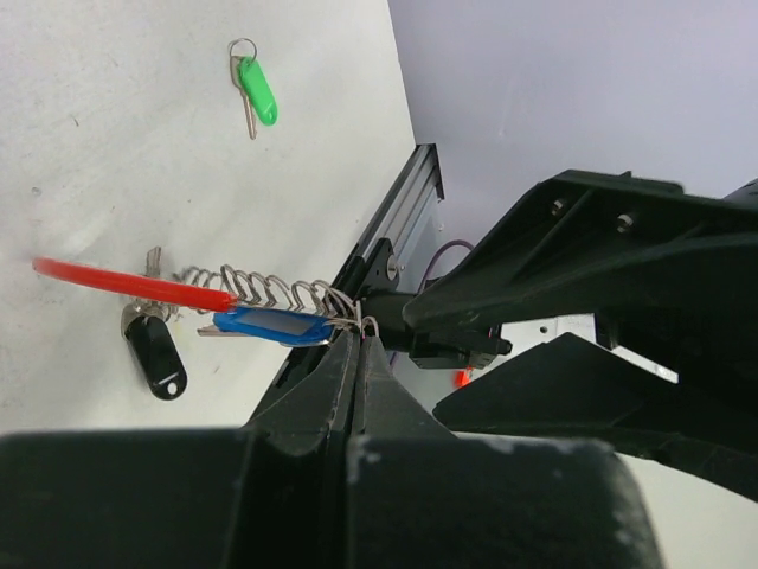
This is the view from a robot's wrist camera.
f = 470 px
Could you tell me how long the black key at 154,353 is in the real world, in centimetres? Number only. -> 5.0
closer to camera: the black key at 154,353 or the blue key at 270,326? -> blue key
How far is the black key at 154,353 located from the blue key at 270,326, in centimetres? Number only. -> 11.1
